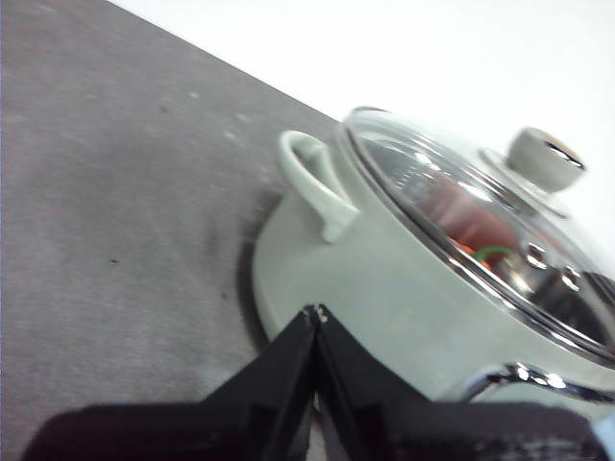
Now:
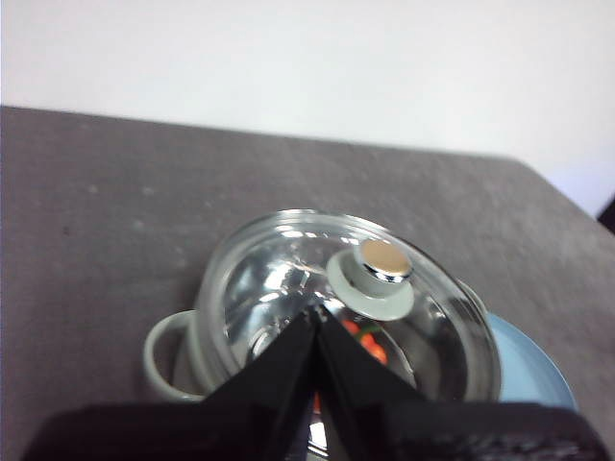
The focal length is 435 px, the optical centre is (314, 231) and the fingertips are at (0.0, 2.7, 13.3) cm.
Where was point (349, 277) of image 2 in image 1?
[511, 158]
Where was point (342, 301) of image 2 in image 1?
[495, 185]
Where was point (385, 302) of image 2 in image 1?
[545, 195]
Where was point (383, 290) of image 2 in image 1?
[559, 174]
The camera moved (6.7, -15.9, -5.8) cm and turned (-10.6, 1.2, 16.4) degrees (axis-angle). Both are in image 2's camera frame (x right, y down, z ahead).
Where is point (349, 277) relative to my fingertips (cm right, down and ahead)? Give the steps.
In image 1: (511, 158)
Lens distortion: small
Without the rotation = (511, 158) rotated by (10.6, -1.2, -16.4) degrees = (470, 18)
Disparity in y = 18 − 277 = -259 px
Pixels from centre = 18 − 231 = -213 px
Depth = (focal length × move down − pixels from centre × move ahead) / disparity = (435 × (-15.9) − (-213) × (-5.8)) / (-259) = (-6916.5 − 1235.4) / (-259) = -8151.9 / (-259) = 31.5 cm
Right of the camera = (x − centre x) × depth / focal length = (349 − 314) × 31.5 / 435 = 2.5 cm
Down from the camera = (y − centre y) × depth / focal length = (277 − 231) × 31.5 / 435 = 3.3 cm
From the fingertips = (right, down, depth) − fingertips = (2.5, 3.3, 31.5) − (0.0, 2.7, 13.3) = (2.5, 0.6, 18.2) cm
Would closing now pinch that exact spot? no
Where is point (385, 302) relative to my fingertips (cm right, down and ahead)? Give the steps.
In image 1: (545, 195)
Lens distortion: small
Without the rotation = (545, 195) rotated by (10.6, -1.2, -16.4) degrees = (512, 48)
Disparity in y = 48 − 302 = -254 px
Pixels from centre = 48 − 231 = -183 px
Depth = (focal length × move down − pixels from centre × move ahead) / disparity = (435 × (-15.9) − (-183) × (-5.8)) / (-254) = (-6916.5 − 1061.4) / (-254) = -7977.9 / (-254) = 31.4 cm
Right of the camera = (x − centre x) × depth / focal length = (385 − 314) × 31.4 / 435 = 5.1 cm
Down from the camera = (y − centre y) × depth / focal length = (302 − 231) × 31.4 / 435 = 5.1 cm
From the fingertips = (right, down, depth) − fingertips = (5.1, 5.1, 31.4) − (0.0, 2.7, 13.3) = (5.1, 2.4, 18.1) cm
Would closing now pinch that exact spot? no
